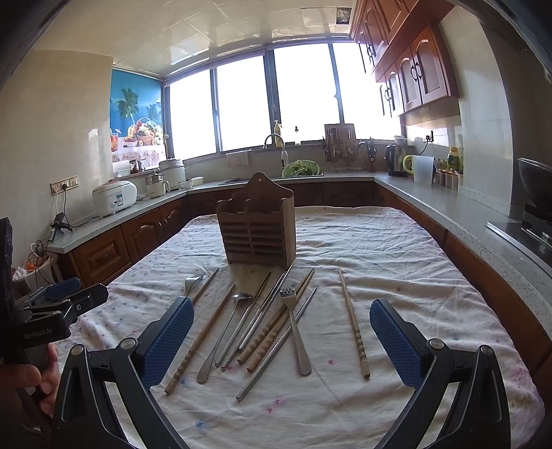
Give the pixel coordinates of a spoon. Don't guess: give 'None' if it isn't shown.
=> x=224, y=331
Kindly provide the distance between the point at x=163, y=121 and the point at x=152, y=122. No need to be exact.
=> about 210mm
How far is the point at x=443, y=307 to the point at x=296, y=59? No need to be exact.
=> about 2407mm
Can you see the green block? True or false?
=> false
